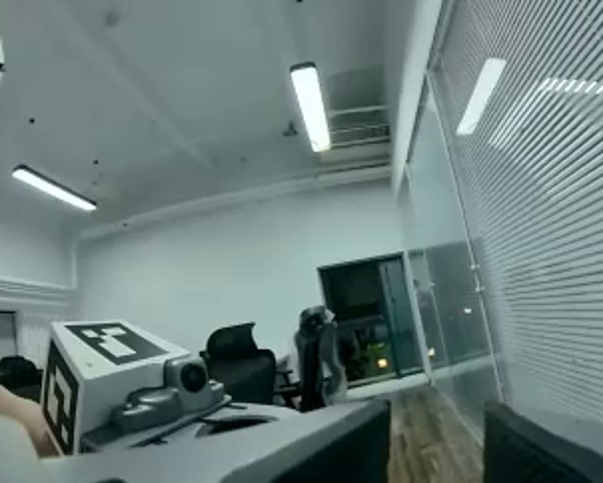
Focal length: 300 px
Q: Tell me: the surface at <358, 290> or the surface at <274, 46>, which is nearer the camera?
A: Weighing the surface at <358, 290> against the surface at <274, 46> for camera distance, the nearer is the surface at <274, 46>.
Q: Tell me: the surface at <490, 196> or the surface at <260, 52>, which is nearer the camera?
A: Weighing the surface at <490, 196> against the surface at <260, 52> for camera distance, the nearer is the surface at <490, 196>.
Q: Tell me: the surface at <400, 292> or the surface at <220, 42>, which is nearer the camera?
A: Weighing the surface at <400, 292> against the surface at <220, 42> for camera distance, the nearer is the surface at <220, 42>.
